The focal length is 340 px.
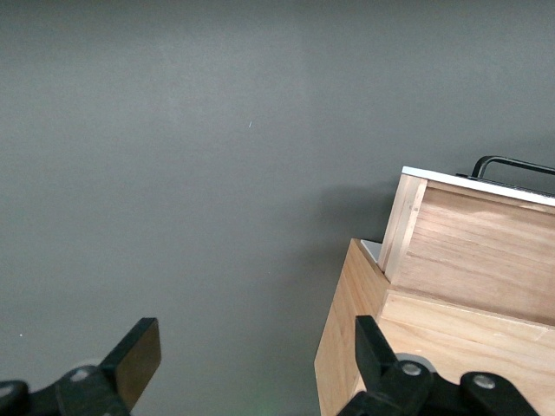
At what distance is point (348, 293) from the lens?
0.522 m

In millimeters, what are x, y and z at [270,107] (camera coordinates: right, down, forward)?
(-16, -166, 531)

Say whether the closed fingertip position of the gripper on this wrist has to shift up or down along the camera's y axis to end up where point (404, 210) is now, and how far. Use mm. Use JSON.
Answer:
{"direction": "up", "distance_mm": 64}

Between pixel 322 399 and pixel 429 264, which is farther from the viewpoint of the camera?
pixel 322 399

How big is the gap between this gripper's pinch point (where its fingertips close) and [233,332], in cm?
49.3

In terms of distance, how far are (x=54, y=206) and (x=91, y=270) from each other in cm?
12.8

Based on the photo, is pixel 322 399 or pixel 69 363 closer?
pixel 322 399

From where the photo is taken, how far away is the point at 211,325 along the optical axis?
62.1 centimetres

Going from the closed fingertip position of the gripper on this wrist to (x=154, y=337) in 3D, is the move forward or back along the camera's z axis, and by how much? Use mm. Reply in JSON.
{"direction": "back", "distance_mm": 18}

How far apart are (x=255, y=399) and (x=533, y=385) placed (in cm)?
46.7

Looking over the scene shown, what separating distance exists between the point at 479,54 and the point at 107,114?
0.591 meters

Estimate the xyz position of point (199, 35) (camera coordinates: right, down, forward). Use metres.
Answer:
(-0.122, -0.270, 0.509)

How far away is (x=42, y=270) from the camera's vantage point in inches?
23.59

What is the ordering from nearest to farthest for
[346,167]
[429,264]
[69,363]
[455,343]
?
[455,343] → [429,264] → [346,167] → [69,363]

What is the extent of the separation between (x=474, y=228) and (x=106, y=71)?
593 millimetres

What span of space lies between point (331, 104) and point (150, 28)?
0.301m

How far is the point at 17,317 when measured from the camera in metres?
0.622

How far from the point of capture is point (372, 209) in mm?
568

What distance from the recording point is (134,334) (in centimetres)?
13.2

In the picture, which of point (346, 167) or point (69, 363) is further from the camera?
point (69, 363)

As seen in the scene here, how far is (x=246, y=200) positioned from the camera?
0.566 metres

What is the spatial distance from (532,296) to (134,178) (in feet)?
2.071

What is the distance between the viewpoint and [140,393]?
5.19 inches

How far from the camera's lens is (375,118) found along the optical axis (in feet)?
1.751

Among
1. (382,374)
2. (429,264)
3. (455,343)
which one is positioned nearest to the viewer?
(382,374)

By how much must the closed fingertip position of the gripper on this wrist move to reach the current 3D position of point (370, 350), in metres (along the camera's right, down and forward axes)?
(0.044, -0.011, -0.040)

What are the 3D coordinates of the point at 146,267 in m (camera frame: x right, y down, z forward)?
(-0.237, 0.099, 0.595)
